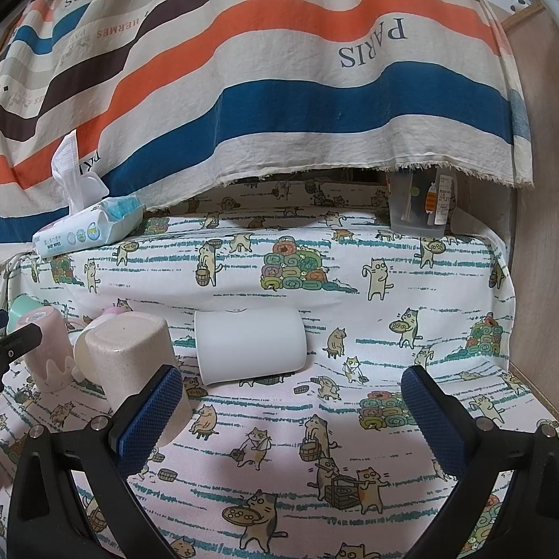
Tell me how long the white mug at 250,342 is, end to end.
roughly 0.110 m
which one is more distant the beige cup at 128,348 or the white mug at 250,342
the white mug
Depth reading at the cat-print cloth at 317,461?
roughly 0.177 m
Could a parallel gripper set to 0.1 m close around the white mug at 250,342?
yes
